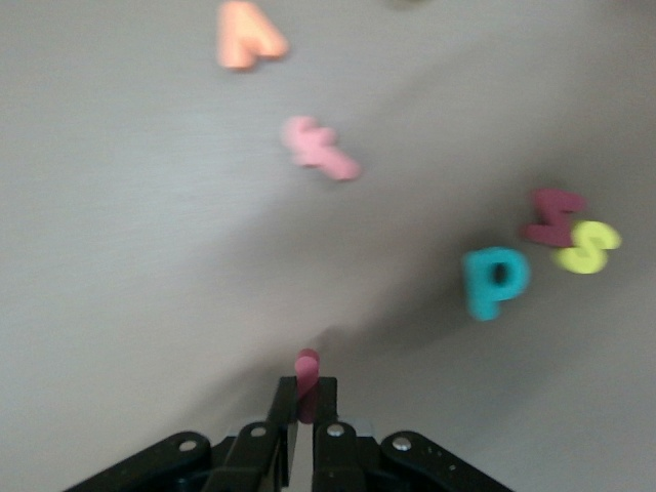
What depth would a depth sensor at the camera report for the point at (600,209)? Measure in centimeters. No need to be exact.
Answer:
The camera is 18 cm from the point at (600,209).
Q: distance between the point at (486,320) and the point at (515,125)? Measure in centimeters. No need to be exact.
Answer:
That's roughly 9 cm.
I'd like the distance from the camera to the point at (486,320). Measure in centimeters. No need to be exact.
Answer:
Close to 19 cm.
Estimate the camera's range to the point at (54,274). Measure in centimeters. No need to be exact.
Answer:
It's roughly 18 cm from the lens.
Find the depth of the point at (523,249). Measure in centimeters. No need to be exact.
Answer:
Around 19 cm.
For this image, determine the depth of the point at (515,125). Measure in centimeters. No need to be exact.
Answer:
It's about 18 cm away.
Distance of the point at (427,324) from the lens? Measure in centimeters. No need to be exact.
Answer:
About 19 cm from the camera.
